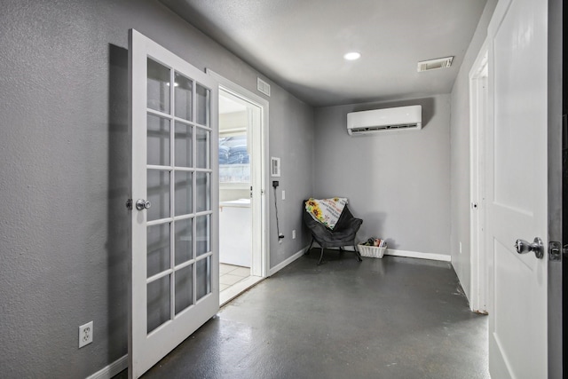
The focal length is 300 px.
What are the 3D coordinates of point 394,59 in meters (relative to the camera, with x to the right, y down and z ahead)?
(1.06, -1.25, 2.91)

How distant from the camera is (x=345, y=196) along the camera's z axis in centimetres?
468

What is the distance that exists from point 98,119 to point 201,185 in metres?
0.82

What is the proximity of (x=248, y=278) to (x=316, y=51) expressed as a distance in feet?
7.94

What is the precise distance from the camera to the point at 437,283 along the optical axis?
3.18 m

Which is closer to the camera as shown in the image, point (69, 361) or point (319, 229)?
point (69, 361)

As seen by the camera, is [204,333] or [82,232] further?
[204,333]

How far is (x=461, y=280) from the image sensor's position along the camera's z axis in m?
3.09

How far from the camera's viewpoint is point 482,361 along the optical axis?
1798mm

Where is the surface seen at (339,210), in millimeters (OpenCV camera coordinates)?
(776, 298, 4246)

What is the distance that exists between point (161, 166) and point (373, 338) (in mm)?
1800

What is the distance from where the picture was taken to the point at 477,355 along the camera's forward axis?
1.86 metres

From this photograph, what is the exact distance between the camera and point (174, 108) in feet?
6.46

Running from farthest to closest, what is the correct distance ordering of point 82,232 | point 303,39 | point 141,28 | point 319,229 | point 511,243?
point 319,229
point 303,39
point 141,28
point 82,232
point 511,243

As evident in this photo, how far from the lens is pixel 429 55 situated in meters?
2.82

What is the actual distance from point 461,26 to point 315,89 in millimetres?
1853

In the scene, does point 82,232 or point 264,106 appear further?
point 264,106

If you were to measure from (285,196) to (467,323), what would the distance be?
2312 mm

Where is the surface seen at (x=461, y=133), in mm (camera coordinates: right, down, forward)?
(1790, -565, 3066)

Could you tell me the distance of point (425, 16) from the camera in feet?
7.06

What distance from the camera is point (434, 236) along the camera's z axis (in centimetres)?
420

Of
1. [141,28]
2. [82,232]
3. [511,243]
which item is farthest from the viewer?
[141,28]

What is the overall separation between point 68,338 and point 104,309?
0.64ft
